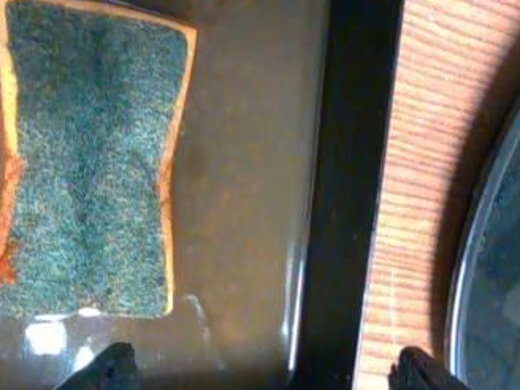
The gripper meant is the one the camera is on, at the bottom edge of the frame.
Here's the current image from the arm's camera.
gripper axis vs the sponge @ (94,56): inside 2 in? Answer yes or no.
no
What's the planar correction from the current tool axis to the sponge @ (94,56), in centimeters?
Go 4.6 cm to the left and 4.3 cm up.
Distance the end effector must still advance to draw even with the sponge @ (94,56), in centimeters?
Something like 7.1 cm.
